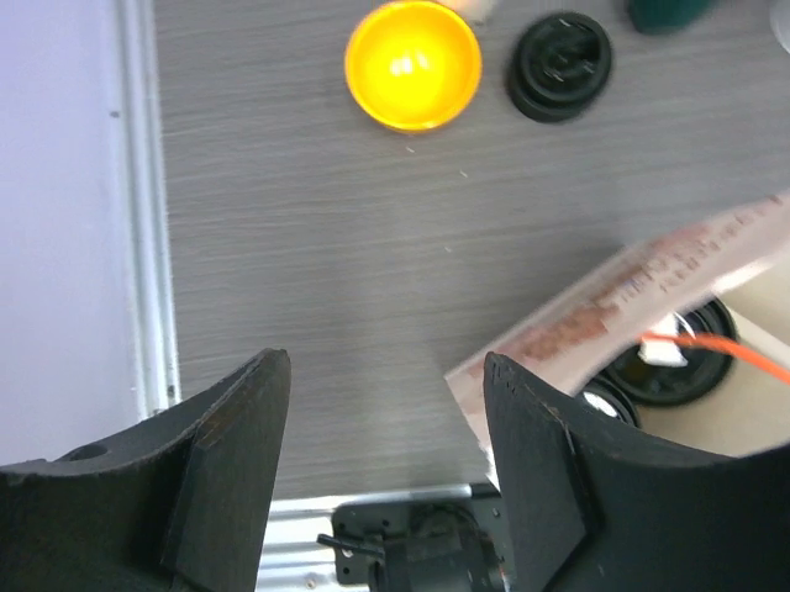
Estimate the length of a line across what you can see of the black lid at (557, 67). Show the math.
Real size ≈ 8.2 cm
Opposite edges: (514, 52), (605, 84)
Size in pixels = √((605 − 514)² + (84 − 52)²) = 96 px
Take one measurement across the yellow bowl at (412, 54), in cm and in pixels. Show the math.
Real size ≈ 11.3 cm
Opposite edges: (345, 65), (480, 65)
Size in pixels = 480 − 345 = 135 px
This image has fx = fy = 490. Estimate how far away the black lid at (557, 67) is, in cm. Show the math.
Depth = focal length × real size ÷ size in pixels = 490 × 8.2 ÷ 96 = 41.9 cm
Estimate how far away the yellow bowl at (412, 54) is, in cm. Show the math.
Depth = focal length × real size ÷ size in pixels = 490 × 11.3 ÷ 135 = 41.0 cm
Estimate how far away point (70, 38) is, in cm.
45.8
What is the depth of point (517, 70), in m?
0.423
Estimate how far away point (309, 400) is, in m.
0.454
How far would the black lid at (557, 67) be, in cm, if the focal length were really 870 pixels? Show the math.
Depth = focal length × real size ÷ size in pixels = 870 × 8.2 ÷ 96 = 74.3 cm
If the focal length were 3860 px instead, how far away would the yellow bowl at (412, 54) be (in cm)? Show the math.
Depth = focal length × real size ÷ size in pixels = 3860 × 11.3 ÷ 135 = 323.1 cm
